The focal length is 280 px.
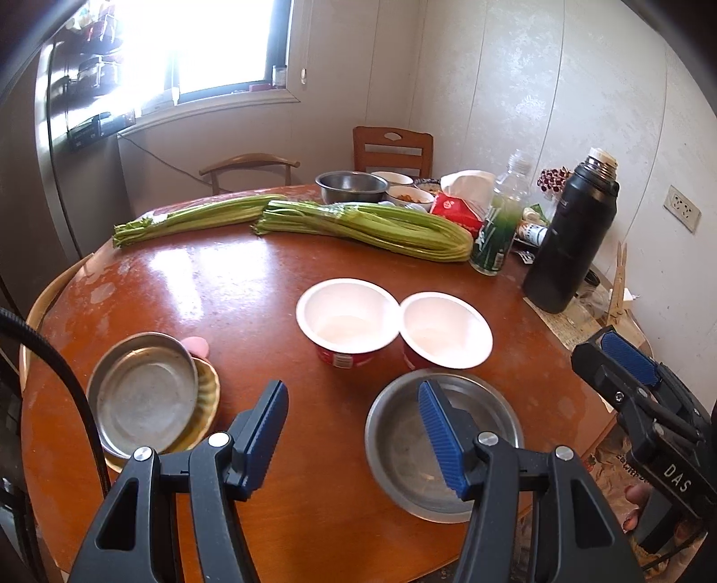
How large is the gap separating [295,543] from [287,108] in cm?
146.0

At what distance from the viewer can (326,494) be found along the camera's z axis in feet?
0.640

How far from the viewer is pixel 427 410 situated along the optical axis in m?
0.102

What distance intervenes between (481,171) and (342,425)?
0.509 meters

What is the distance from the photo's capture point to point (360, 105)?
1.115 metres

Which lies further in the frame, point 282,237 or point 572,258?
point 282,237

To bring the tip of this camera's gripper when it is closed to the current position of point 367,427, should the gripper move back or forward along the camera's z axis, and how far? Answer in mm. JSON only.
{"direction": "forward", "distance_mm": 74}

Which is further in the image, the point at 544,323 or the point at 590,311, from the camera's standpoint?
the point at 590,311

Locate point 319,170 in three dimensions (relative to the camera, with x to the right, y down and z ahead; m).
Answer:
(-0.191, -0.743, 1.289)

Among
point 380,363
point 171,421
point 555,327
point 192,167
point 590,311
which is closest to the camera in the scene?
point 171,421

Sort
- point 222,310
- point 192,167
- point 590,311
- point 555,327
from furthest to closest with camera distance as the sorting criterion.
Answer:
1. point 192,167
2. point 590,311
3. point 555,327
4. point 222,310

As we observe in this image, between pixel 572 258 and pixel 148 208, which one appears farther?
pixel 148 208

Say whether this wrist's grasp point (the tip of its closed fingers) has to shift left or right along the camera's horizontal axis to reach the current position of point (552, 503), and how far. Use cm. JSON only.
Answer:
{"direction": "right", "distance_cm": 5.2}

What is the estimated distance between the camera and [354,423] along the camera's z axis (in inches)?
9.76

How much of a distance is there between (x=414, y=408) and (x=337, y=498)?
0.109 m

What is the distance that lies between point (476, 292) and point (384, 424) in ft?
0.959

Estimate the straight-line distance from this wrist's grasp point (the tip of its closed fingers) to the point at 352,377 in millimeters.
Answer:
159

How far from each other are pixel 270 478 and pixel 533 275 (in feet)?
1.572

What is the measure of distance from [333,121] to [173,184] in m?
0.855

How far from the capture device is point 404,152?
3.880 feet

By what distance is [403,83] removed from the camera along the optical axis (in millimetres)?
1079

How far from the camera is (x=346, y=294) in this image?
322 mm

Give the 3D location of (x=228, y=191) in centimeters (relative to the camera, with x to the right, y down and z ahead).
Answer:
(-64.0, -61.0, 117.8)

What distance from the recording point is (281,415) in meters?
0.105

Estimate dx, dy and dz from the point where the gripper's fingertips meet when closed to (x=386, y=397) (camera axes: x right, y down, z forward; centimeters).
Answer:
(2.6, 3.6, 9.4)

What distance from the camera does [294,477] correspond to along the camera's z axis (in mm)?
203

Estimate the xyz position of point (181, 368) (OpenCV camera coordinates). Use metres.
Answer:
(-0.172, 0.055, 0.228)
